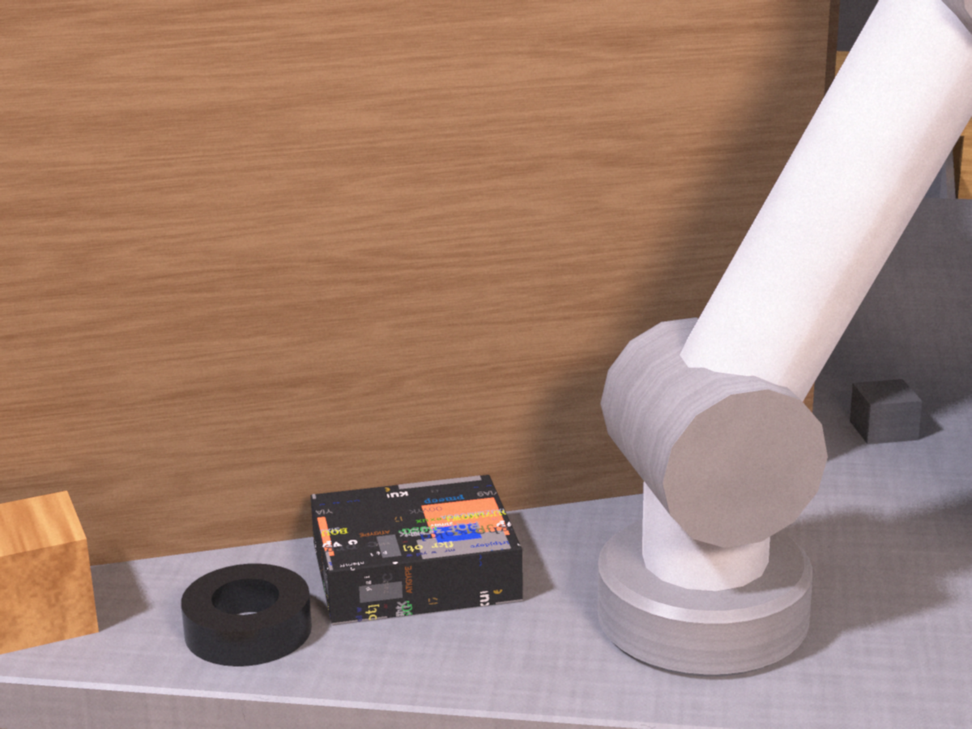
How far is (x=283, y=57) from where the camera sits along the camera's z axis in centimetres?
79.1

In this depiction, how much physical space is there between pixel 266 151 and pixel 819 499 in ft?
1.16

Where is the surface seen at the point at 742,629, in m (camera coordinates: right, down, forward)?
(0.114, 0.118, 0.760)

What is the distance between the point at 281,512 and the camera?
886 millimetres

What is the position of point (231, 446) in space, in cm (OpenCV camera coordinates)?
(-12.9, 4.2, 86.4)

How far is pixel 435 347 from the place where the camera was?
0.87 metres

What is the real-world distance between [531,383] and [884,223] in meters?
0.23

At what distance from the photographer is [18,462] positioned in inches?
33.11

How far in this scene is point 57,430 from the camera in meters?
0.84

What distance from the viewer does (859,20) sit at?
3.46m

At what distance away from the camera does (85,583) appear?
2.637ft

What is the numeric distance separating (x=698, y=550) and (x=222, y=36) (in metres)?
0.32

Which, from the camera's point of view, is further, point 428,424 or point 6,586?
point 428,424

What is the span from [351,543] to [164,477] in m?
0.11

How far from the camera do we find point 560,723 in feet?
2.45

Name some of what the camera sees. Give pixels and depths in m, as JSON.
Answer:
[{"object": "block", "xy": [885, 411], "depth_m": 0.973}]

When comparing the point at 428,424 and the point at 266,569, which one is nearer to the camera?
the point at 266,569
